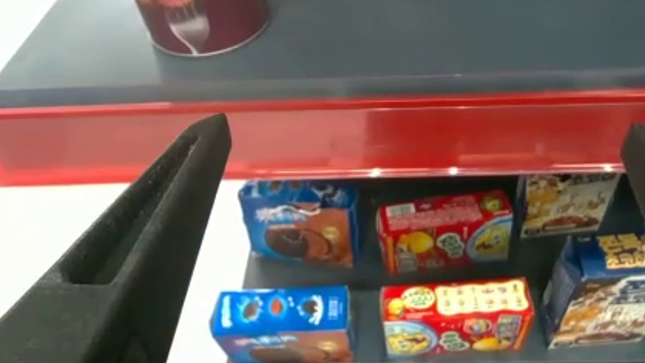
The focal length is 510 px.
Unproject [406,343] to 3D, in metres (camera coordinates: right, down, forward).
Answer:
(0.085, 0.160, 0.498)

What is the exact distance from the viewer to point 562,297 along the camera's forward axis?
455 mm

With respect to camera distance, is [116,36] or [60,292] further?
[116,36]

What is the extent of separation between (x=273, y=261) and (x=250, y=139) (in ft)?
1.234

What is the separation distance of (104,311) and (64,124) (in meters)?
0.199

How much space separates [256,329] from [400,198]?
210mm

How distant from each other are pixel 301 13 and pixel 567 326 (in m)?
0.397

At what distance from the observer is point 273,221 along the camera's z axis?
57.3cm

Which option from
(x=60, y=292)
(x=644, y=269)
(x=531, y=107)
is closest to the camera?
(x=60, y=292)

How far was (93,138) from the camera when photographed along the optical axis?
0.253 meters

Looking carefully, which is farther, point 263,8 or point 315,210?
point 315,210

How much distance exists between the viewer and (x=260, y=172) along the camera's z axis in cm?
25.5

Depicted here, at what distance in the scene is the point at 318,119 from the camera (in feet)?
0.771

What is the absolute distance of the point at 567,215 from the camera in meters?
0.542

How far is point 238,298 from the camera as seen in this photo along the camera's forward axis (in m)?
0.496

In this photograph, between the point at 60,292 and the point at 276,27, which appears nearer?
the point at 60,292

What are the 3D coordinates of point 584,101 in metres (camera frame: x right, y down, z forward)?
(0.119, -0.037, 0.216)

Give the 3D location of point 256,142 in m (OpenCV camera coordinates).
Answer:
(-0.030, -0.019, 0.246)

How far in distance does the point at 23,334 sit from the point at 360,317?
49.2cm

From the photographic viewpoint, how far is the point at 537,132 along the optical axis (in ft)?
0.743

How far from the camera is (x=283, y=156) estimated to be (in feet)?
0.817

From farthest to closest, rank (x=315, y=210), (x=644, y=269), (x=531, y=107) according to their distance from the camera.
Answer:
(x=315, y=210) → (x=644, y=269) → (x=531, y=107)

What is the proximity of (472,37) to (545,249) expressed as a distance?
15.52 inches
